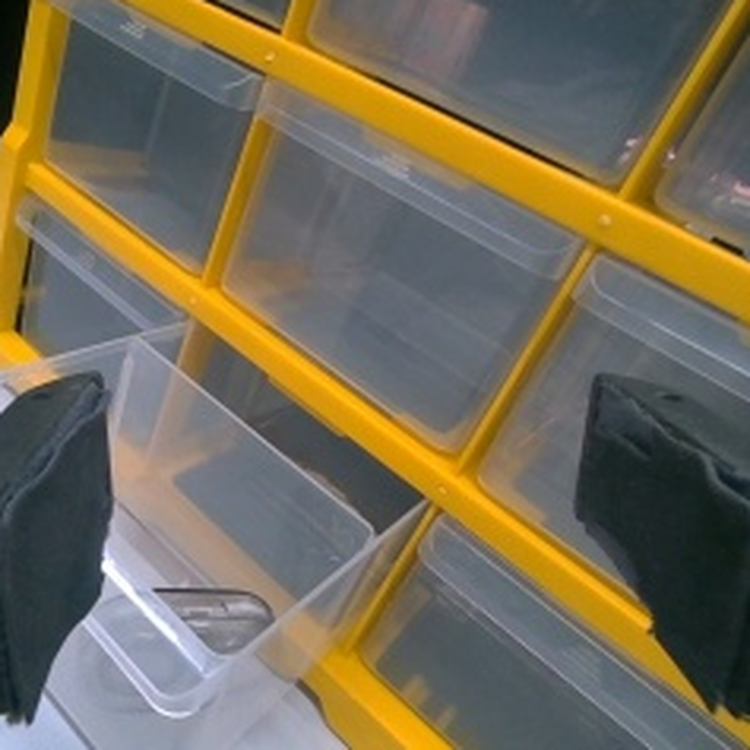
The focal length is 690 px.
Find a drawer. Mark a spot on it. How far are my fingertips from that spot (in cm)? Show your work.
Where the fingertips would meet: pixel (340, 422), depth ≈ 11.2 cm
Drawer: pixel (393, 267), depth ≈ 22.4 cm
Ahead = object depth - fingertip depth = 22.4 - 11.2 = 11.2 cm
Right of the fingertips ≈ 2.6 cm
Down from the fingertips ≈ -4.2 cm
Total distance = sqrt(ahead^2 + right^2 + down^2) = sqrt(11.2^2 + 2.6^2 + (-4.2)^2) = 12.2 cm
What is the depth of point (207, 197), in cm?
26.7
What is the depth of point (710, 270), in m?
0.17
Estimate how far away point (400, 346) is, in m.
0.23
